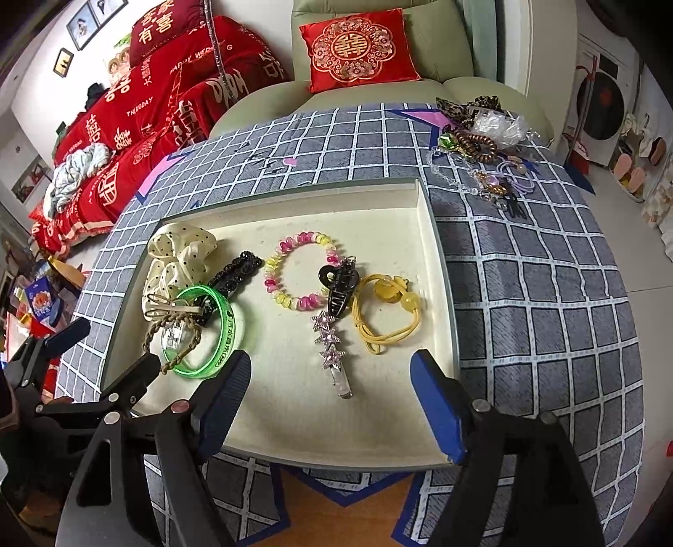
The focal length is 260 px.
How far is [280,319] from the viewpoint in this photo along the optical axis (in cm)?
19.3

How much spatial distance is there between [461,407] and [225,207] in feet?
0.84

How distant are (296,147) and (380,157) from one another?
0.12m

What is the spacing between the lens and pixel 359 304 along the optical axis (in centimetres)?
18.7

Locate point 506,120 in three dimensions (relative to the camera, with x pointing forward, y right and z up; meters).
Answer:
(0.208, 0.214, 0.203)

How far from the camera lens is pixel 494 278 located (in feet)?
0.57

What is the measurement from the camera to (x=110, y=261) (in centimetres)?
31.3

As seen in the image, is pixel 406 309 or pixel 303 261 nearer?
pixel 406 309

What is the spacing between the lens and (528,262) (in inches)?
6.80

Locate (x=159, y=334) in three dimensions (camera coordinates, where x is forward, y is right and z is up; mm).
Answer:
(212, -167, -46)

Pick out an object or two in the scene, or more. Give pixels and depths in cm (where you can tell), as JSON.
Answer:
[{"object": "braided brown hair tie", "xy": [179, 332]}, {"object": "green bangle", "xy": [222, 337]}, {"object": "cream-lined grey tray", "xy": [441, 270], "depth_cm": 15.7}, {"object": "star hair clip", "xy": [333, 349], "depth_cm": 17.2}, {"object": "pink-yellow bead bracelet", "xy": [295, 269]}, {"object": "yellow hair tie", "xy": [389, 311]}]

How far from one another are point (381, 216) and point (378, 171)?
72 mm

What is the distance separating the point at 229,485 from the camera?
0.14m

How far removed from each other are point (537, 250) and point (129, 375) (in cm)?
32.7

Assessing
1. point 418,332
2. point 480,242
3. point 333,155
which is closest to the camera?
point 418,332

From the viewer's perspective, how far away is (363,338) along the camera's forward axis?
0.17 metres

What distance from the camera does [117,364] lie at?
18.5 centimetres
